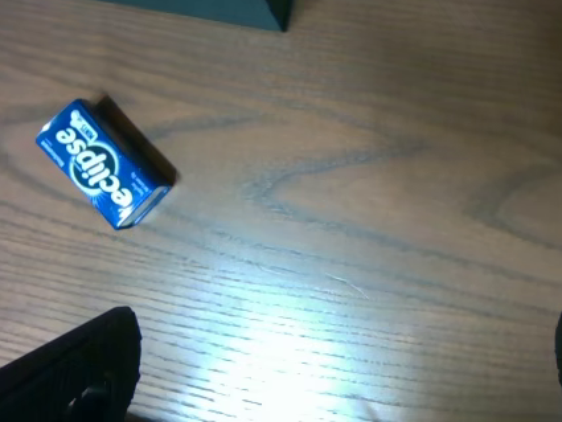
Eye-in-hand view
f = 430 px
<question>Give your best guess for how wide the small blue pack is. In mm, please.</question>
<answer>37 millimetres.</answer>
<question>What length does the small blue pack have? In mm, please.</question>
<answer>79 millimetres.</answer>
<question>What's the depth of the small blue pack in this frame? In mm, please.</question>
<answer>251 millimetres.</answer>
